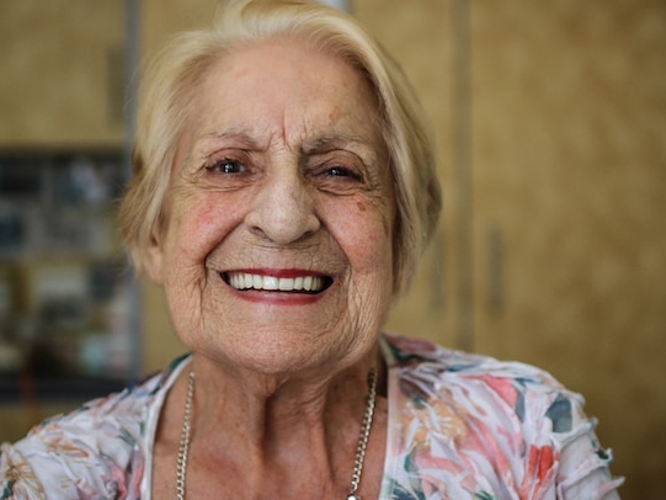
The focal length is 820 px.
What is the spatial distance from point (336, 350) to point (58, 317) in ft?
7.96

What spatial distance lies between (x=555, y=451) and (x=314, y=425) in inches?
12.0

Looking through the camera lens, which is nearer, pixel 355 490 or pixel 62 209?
pixel 355 490

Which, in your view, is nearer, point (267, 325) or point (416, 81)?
point (267, 325)

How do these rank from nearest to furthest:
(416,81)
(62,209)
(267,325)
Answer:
1. (267,325)
2. (416,81)
3. (62,209)

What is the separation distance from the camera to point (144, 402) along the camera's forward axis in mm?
1134

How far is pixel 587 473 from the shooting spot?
1.01 meters

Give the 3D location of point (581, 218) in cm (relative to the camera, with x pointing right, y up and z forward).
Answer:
(81, 10, 271)

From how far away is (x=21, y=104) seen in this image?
112 inches

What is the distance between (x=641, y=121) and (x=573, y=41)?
35cm

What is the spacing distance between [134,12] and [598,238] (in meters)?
1.70

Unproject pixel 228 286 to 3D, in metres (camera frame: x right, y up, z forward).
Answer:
(-0.13, -0.04, 1.01)

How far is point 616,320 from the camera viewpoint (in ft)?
8.90

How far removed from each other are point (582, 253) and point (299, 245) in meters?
1.92

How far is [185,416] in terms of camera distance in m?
1.11

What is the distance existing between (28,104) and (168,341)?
0.96m

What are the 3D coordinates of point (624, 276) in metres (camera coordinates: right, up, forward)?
(0.96, -0.09, 2.71)

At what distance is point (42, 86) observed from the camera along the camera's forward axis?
2.85m

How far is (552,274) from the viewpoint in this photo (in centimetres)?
270

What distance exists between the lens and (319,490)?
104 cm

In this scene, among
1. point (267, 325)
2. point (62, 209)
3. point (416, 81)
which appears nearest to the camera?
point (267, 325)

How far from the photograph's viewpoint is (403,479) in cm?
103

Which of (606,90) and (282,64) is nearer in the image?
(282,64)
